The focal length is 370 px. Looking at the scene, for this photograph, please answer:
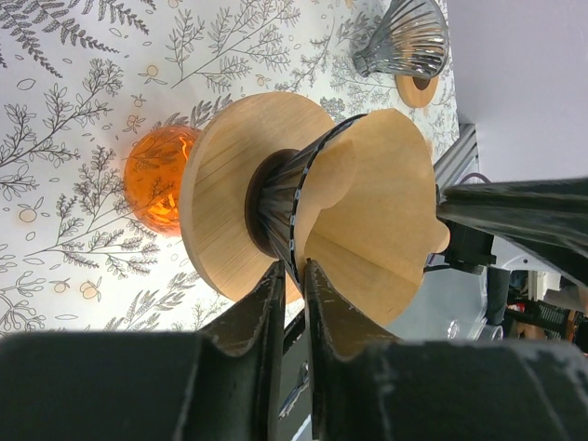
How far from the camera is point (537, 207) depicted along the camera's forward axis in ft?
0.376

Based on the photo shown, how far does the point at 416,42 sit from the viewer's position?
0.431 meters

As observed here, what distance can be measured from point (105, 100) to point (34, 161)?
0.204 feet

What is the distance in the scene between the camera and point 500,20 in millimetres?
611

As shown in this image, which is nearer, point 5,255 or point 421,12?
point 5,255

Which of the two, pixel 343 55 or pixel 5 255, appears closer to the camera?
pixel 5 255

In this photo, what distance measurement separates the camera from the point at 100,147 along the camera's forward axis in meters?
0.261

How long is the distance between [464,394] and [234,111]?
0.529 ft

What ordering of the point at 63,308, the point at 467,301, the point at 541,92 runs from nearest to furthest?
the point at 63,308
the point at 541,92
the point at 467,301

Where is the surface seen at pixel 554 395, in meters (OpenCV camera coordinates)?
(0.022, 0.015, 0.030)

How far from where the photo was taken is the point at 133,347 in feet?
0.109

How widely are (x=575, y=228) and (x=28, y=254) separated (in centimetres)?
29.3

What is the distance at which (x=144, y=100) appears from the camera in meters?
0.278

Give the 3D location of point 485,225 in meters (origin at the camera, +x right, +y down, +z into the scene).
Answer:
(0.068, 0.002, 0.127)

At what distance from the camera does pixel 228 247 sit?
17.9cm

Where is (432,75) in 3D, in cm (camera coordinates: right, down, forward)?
(17.4, -18.2, 45.4)

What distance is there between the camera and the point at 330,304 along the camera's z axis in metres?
0.096

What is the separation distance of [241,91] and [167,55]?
0.244ft

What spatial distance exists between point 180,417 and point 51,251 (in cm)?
26.7

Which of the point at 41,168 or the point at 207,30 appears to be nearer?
the point at 41,168

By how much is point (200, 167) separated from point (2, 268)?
169 mm

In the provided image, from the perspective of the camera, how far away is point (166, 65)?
28.5 cm

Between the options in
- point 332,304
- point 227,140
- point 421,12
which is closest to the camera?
point 332,304
